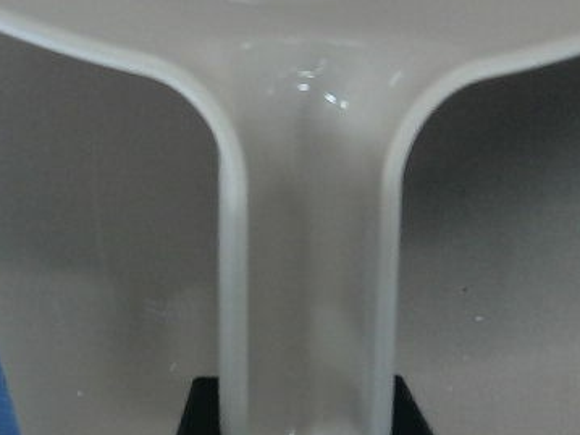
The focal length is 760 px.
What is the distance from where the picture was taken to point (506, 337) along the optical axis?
0.747 ft

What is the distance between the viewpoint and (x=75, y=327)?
0.206 metres

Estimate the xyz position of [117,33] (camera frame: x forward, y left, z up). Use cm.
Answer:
(14.7, 3.4, 3.6)

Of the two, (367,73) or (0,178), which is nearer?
(367,73)

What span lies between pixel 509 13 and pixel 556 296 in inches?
4.07

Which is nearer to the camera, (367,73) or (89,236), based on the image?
(367,73)

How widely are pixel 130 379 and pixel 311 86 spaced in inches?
4.18

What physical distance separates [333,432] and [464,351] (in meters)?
0.083

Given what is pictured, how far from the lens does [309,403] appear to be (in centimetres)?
15.9

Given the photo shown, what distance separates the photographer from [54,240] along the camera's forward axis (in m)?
0.196

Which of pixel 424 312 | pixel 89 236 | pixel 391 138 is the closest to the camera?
pixel 391 138

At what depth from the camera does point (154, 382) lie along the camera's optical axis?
21.5cm

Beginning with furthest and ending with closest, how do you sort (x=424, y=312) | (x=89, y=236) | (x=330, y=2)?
1. (x=424, y=312)
2. (x=89, y=236)
3. (x=330, y=2)

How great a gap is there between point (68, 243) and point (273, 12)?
0.081 m

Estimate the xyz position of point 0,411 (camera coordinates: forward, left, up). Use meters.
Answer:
(0.211, 0.083, -0.056)

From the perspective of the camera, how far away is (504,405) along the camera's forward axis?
0.236 metres

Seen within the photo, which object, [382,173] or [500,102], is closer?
[382,173]

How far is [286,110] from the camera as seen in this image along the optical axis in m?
0.156

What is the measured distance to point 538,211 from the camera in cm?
21.5

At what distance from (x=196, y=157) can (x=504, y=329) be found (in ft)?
0.345

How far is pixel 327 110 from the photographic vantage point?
155mm

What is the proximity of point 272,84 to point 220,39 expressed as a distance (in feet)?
0.047

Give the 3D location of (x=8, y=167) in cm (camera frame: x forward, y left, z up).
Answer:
(18.8, 7.1, 1.3)
